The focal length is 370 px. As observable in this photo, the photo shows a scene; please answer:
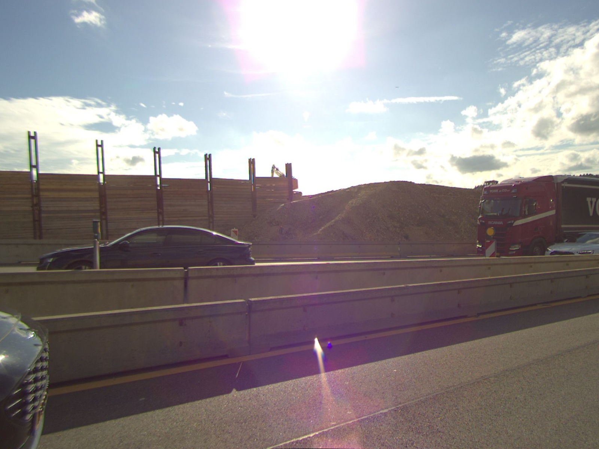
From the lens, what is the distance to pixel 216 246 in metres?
8.80

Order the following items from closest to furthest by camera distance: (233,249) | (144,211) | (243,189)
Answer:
(233,249)
(144,211)
(243,189)

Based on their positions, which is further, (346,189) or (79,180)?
(346,189)

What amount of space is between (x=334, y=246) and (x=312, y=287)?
10.7m

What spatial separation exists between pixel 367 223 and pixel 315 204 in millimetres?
3673

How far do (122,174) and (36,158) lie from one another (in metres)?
4.16

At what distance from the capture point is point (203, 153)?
81.9ft

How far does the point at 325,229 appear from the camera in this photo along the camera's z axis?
2171 cm

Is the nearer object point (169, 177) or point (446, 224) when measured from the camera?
point (169, 177)

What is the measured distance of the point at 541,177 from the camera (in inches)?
692

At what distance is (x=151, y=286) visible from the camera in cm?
564

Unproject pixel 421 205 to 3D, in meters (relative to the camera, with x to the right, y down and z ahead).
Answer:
(9.61, -1.45, 28.59)

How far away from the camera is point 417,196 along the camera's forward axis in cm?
2962

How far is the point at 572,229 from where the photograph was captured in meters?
18.0

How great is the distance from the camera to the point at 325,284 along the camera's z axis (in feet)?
22.4

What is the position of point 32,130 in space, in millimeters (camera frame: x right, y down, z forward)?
(-14208, -4831, 20270)

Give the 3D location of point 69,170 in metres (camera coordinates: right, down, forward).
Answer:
(-12.77, -2.86, 21.07)

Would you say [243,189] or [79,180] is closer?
[79,180]

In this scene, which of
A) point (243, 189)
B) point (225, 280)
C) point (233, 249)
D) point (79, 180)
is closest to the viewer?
point (225, 280)

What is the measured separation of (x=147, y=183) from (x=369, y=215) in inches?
563

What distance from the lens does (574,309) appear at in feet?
22.2

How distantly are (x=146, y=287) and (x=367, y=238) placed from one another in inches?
682

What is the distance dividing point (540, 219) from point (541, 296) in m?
11.9
